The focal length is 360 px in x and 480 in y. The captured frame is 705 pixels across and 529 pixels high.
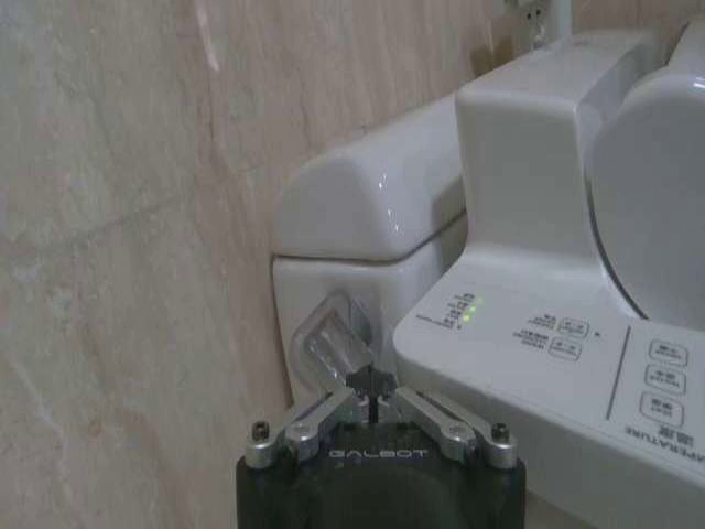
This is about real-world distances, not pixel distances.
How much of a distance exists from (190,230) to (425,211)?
0.224 m

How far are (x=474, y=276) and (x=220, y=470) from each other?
0.273 m

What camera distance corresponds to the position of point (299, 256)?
0.362m

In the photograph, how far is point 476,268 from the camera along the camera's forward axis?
0.265 m

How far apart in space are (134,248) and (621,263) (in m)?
0.369

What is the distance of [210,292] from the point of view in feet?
1.171

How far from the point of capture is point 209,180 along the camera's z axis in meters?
0.367

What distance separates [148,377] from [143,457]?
0.165 feet

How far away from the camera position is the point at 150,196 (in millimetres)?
327

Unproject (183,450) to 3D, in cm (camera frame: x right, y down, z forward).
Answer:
(-15.5, 12.2, 32.8)

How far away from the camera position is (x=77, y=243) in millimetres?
288

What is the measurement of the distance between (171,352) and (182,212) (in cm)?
9.9

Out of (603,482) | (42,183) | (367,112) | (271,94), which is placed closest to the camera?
(603,482)

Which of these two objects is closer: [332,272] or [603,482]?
[603,482]

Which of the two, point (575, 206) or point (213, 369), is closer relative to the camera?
point (575, 206)

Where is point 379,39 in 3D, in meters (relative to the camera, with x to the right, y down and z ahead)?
(0.041, -0.271, 0.558)

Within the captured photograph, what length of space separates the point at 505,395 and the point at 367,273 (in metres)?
0.143

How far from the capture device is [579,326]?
0.206 m

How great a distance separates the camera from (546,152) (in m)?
0.231

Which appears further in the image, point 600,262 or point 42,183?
point 42,183

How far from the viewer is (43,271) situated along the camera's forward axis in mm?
273

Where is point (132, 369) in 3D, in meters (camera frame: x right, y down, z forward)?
(-0.187, 0.063, 0.306)

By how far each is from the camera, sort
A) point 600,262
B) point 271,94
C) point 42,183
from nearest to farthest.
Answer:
point 600,262 < point 42,183 < point 271,94
